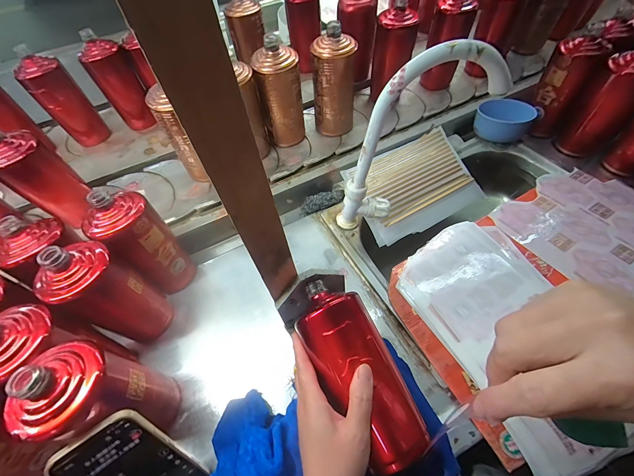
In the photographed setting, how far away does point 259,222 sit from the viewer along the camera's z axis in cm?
25.9

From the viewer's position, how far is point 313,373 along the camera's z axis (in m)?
0.307

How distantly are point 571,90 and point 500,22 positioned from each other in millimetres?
203

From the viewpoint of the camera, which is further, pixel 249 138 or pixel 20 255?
pixel 20 255

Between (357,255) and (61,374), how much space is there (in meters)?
0.396

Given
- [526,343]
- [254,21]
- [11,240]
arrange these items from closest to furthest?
[526,343]
[11,240]
[254,21]

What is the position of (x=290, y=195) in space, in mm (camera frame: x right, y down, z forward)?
(-52, -85, 574)

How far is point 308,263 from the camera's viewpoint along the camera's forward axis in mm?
511

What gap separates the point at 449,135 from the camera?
0.661m

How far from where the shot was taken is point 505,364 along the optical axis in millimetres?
173

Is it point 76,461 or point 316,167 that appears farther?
point 316,167

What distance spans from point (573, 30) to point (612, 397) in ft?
3.000

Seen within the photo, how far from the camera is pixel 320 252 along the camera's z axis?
52.2cm

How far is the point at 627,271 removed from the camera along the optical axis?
418 mm

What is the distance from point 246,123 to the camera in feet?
0.610

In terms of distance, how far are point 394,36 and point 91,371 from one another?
70.8cm

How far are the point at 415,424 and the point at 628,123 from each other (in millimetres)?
623

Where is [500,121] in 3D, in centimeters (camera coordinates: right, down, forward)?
(36.8, -23.2, 57.8)

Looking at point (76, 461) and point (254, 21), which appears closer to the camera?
point (76, 461)

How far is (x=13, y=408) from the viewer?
0.829 ft

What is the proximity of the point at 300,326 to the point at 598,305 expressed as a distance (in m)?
0.252

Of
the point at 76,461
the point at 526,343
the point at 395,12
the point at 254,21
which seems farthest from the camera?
the point at 254,21

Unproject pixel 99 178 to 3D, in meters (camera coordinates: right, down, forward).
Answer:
(-0.448, -0.122, 0.595)
